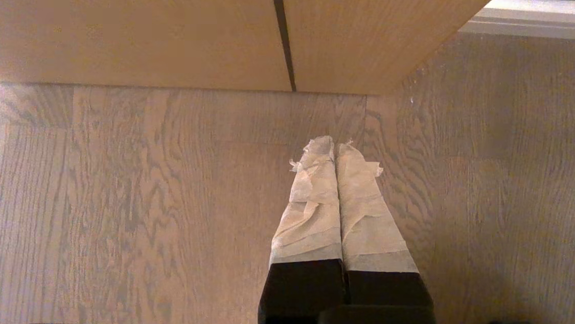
Estimate how far from the lens the wood floor seen at (125,205) is.
A. 0.594 m
B. 1.287 m
A
How far apart are the surface at (540,323) and the wood floor seen at (125,205) in real space, point to point?
A. 1.634 m
B. 0.762 m
C. 7.516 m
D. 3.504 m
B
Need depth of the surface at (440,252) from the camera.
A. 0.201 m
B. 0.339 m
C. 0.571 m
C
What's the depth to the surface at (536,204)?
A. 0.564 m
B. 0.268 m
C. 0.127 m
A
